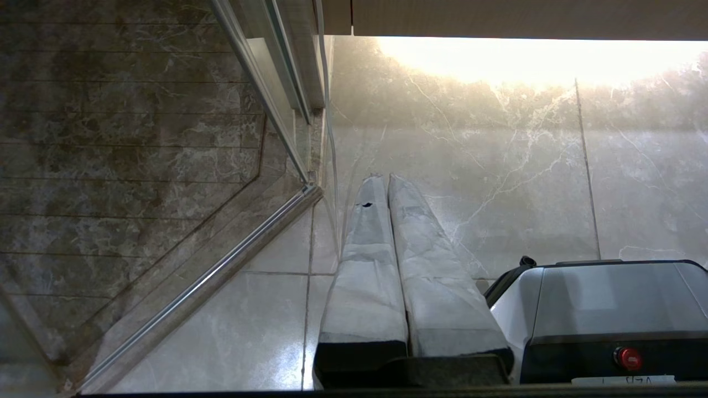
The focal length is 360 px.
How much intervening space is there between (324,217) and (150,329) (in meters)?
0.314

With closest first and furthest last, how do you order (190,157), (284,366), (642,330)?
(642,330) < (284,366) < (190,157)

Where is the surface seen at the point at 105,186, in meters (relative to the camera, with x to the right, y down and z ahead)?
(-0.410, -0.025, 0.613)

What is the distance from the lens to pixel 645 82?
0.641 metres

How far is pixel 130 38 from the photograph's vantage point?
69.4 centimetres

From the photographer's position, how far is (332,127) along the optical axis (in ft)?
2.153

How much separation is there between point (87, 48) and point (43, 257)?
396 millimetres

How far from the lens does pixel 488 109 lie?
0.645 m

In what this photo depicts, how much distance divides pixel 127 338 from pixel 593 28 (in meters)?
0.800

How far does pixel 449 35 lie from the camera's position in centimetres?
48.7

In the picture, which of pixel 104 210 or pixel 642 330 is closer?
pixel 642 330

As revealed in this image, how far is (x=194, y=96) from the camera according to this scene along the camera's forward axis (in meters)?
0.664

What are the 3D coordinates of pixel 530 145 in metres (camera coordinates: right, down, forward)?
(0.319, -0.099, 0.623)

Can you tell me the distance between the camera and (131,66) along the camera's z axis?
68.0 cm

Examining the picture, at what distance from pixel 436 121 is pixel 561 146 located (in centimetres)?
22.1

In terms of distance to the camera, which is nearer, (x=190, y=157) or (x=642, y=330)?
(x=642, y=330)

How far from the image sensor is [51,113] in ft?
2.143

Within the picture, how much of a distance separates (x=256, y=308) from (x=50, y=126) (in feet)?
1.630

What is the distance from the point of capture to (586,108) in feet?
2.079

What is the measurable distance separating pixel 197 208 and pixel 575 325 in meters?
0.555

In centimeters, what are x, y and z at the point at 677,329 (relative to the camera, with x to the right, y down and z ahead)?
(34.2, 13.3, 36.6)

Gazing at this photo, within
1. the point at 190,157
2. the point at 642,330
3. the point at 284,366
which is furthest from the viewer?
the point at 190,157

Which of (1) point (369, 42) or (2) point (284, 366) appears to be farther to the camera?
(1) point (369, 42)
